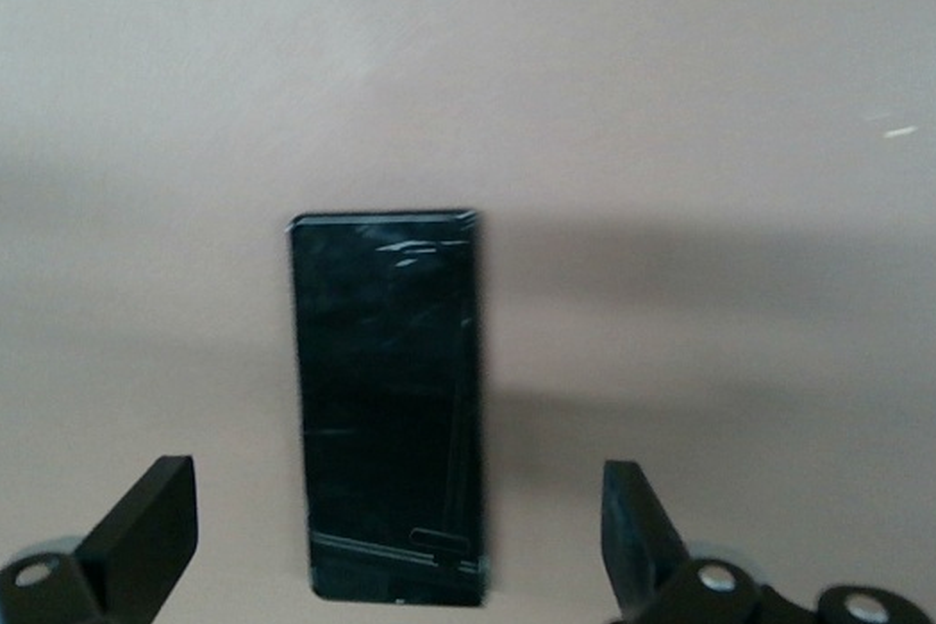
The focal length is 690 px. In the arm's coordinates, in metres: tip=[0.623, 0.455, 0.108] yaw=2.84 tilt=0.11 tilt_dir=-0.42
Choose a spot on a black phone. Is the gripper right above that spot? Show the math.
Black phone: pixel (384, 281)
Going straight down, the gripper lands at: (448, 354)
Gap right in the image ≈ -0.023 m
Gap up in the image ≈ 0.028 m
Image right, in the arm's axes = (cos(yaw), sin(yaw)) = (cos(2.84), sin(2.84)) = (-0.955, 0.297)
Image up, in the arm's axes = (-sin(yaw), cos(yaw)) = (-0.297, -0.955)
Move = gap right · image right + gap up · image up = -0.023 · (-0.955, 0.297) + 0.028 · (-0.297, -0.955) = (0.014, -0.034) m
Goal = tip + move = (0.623, 0.455) + (0.014, -0.034) = (0.637, 0.421) m
Distance to move = √(0.014² + (-0.034)²) = 0.037 m
Lined up (within 0.02 m)? 0.037 ≥ 0.02, so no
